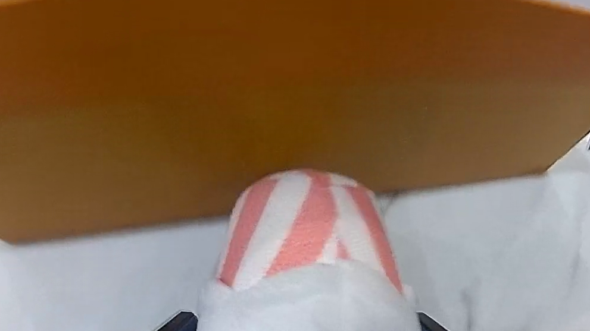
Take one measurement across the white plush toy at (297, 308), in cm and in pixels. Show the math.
Real span ≈ 5.3 cm
Edge pixels: (199, 309), (415, 308)
Apparent span = √((415 - 199)² + (309 - 308)²) = 216 px
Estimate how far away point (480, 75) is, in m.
0.14
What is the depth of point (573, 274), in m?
0.21
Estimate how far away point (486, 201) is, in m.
0.22
